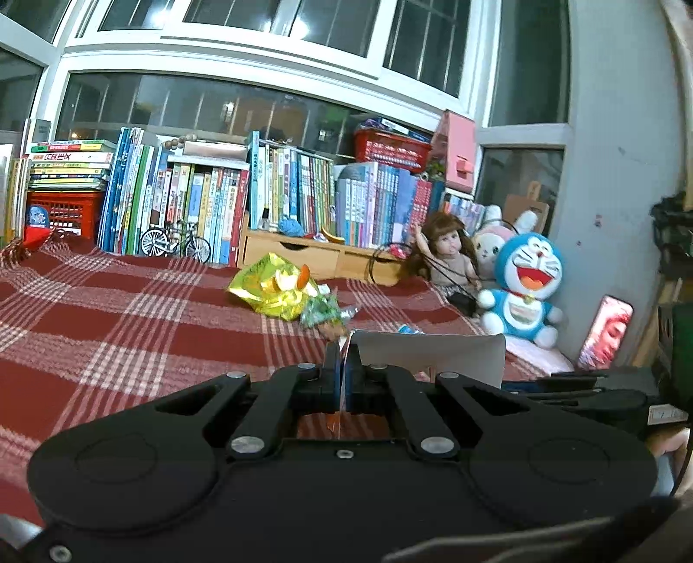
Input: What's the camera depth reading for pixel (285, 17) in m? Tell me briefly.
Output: Its depth is about 0.736 m.
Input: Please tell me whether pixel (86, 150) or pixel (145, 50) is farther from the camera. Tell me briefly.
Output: The more distant is pixel (145, 50).
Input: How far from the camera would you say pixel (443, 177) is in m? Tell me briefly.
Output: 0.862 m or so.
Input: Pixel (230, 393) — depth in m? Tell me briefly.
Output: The depth is 0.080 m.
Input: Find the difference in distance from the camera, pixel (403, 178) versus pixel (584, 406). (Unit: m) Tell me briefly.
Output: Looks like 0.712 m.
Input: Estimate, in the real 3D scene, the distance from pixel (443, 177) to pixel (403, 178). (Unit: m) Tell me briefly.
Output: Around 0.125 m, point to point.
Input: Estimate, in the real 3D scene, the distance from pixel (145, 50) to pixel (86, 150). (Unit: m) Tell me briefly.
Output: They're about 0.392 m apart.
